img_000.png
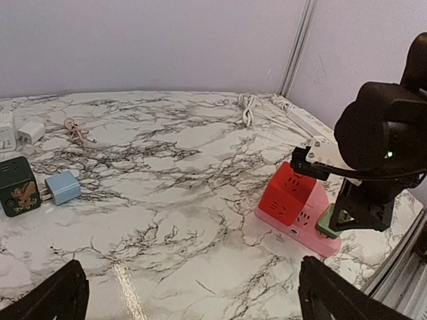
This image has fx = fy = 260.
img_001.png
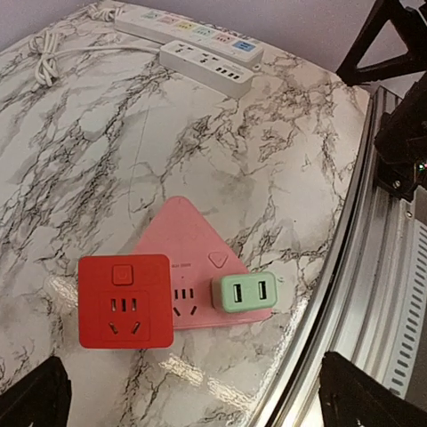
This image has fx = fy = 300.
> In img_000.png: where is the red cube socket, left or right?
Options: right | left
right
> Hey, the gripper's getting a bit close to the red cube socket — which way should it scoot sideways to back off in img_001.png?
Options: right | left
right
